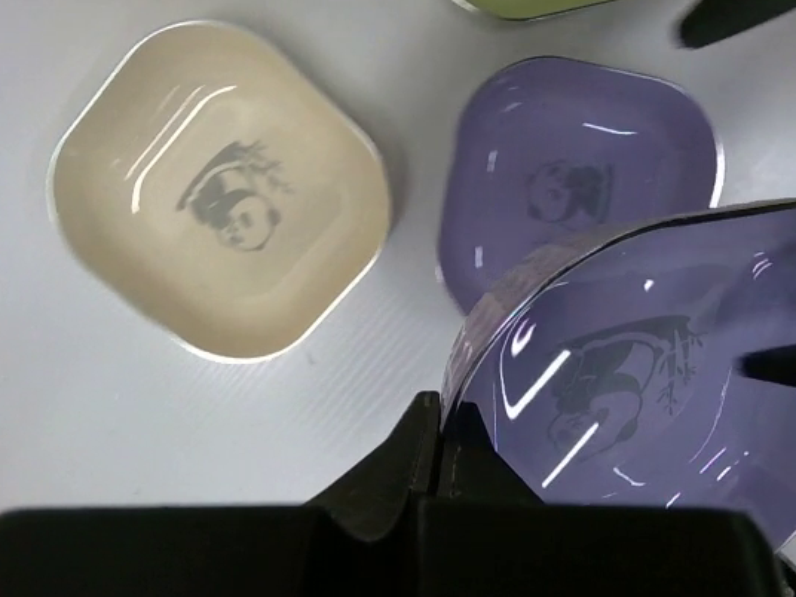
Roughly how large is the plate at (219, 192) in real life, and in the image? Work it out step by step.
Physical size ≈ 14.4 cm
Edge pixels: (125, 297), (314, 87)
Size in the image = √((314 - 125)² + (297 - 87)²) = 283 px
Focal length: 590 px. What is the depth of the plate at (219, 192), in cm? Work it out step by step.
Depth = focal length × physical size / size in the image = 590 × 14.4 / 283 = 30.0 cm
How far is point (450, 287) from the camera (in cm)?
32.4
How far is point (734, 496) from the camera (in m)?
0.201
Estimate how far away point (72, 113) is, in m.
0.294
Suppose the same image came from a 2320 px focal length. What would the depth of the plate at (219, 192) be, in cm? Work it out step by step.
Depth = focal length × physical size / size in the image = 2320 × 14.4 / 283 = 118.0 cm
